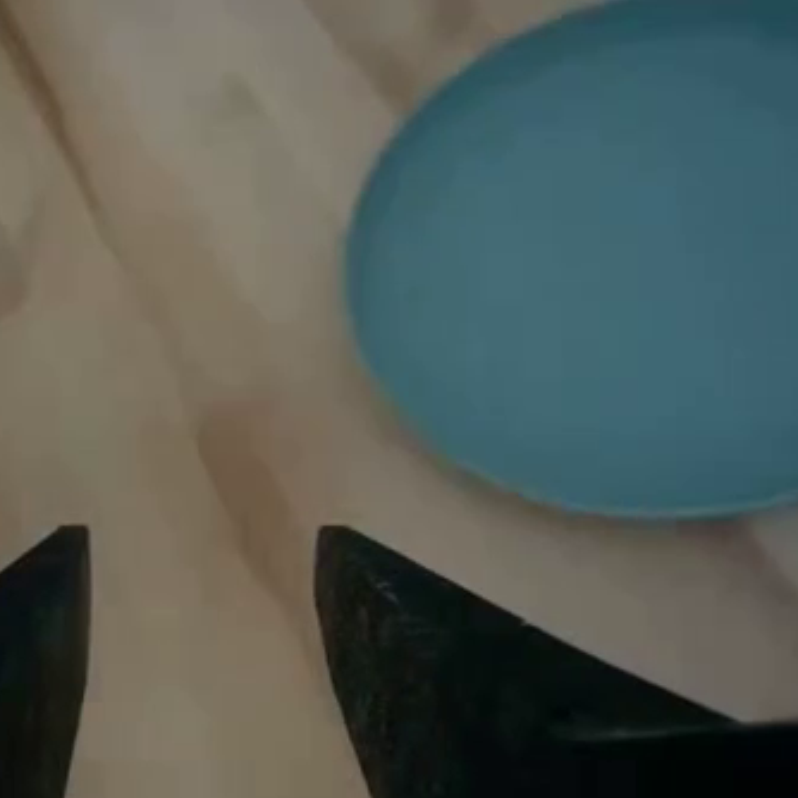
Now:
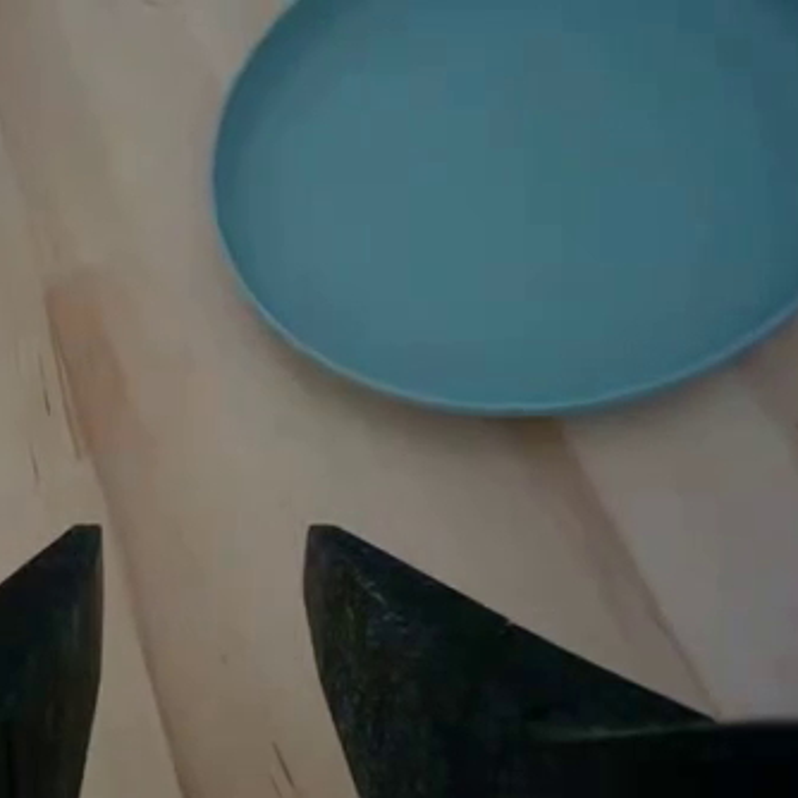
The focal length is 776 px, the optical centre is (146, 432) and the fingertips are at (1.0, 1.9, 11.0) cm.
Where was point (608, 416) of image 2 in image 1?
[792, 513]
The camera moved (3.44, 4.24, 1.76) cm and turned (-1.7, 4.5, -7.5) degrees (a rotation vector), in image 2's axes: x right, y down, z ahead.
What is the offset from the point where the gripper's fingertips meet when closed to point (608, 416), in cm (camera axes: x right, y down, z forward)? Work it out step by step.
Match in image 1: (792, 513)
Lens distortion: small
Corrected for the turn = (792, 513) rotated by (1.7, -4.5, 7.5) degrees = (680, 560)
Parallax in y = 560 - 416 = 144 px
Pixels from centre = 560 - 432 = 128 px
Depth = (focal length * move down - pixels from centre * move ahead) / parallax = (776 * 4.24 - 128 * 1.76) / 144 = (3290.24 - 225.28) / 144 = 3064.96 / 144 = 21.3 cm
Right of the camera = (x - centre x) * depth / focal length = (608 - 146) * 21.3 / 776 = 12.7 cm
Down from the camera = (y - centre y) * depth / focal length = (416 - 432) * 21.3 / 776 = -0.4 cm
Offset = (right, down, depth) - fingertips = (12.7, -0.4, 21.3) - (1.0, 1.9, 11.0) = (11.7, -2.3, 10.3) cm
Between the fingers? no
